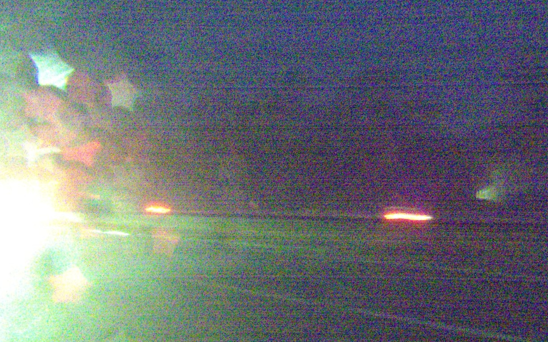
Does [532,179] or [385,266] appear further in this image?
[532,179]

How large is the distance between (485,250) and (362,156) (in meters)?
44.1

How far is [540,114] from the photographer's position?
1831 inches

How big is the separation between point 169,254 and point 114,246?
10.3ft

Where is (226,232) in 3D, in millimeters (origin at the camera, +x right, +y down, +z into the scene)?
(-1504, 1876, 13948)

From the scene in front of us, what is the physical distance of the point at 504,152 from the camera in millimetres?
45047

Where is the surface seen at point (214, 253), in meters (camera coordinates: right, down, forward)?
(-1.55, 2.08, 11.51)

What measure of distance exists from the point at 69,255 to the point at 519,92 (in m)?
47.7

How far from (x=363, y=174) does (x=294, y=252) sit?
42427 millimetres

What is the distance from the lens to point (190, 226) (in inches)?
593

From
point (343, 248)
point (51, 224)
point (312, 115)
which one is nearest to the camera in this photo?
point (343, 248)

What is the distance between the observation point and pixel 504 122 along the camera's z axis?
4568 cm

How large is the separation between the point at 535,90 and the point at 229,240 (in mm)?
44382

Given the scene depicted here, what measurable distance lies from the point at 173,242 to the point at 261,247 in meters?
3.54

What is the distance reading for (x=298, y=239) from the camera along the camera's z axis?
12.1 m

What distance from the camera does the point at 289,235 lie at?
1240 cm

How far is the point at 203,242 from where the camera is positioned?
14209mm

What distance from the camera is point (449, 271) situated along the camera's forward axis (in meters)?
9.08

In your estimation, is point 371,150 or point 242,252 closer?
point 242,252

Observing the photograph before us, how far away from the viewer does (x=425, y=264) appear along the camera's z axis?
9.43m

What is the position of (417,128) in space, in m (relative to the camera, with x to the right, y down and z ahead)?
(16.84, -4.86, 53.91)

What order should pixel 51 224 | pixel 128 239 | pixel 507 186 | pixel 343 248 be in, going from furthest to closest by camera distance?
pixel 507 186, pixel 51 224, pixel 128 239, pixel 343 248

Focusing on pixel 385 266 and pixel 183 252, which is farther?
pixel 183 252
